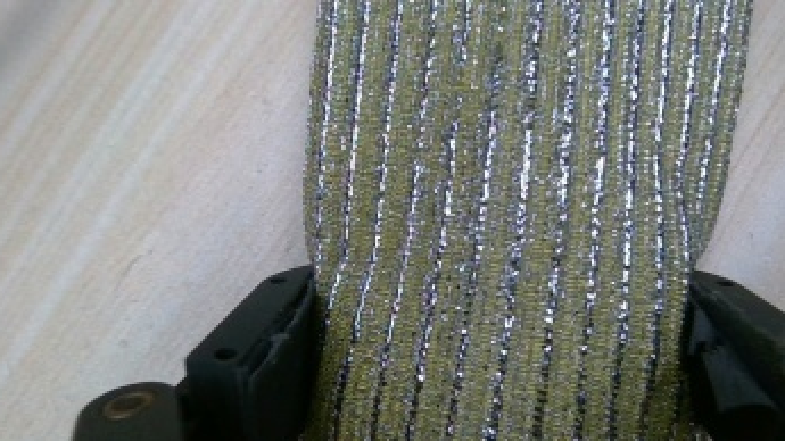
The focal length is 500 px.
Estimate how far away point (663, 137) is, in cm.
8.6
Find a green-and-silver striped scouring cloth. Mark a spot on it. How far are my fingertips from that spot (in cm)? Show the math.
Where the fingertips would meet: at (495, 305), depth ≈ 11.4 cm
Green-and-silver striped scouring cloth: at (524, 119), depth ≈ 8.3 cm
Forward = object depth − fingertip depth = 8.3 − 11.4 = -3.1 cm
Right of the fingertips ≈ 0.2 cm
Down from the fingertips ≈ -3.3 cm
Distance = √(forward² + right² + down²) = √((-3.1)² + 0.2² + (-3.3)²) = 4.5 cm
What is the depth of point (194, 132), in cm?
11.2
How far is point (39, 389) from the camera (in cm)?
10.5
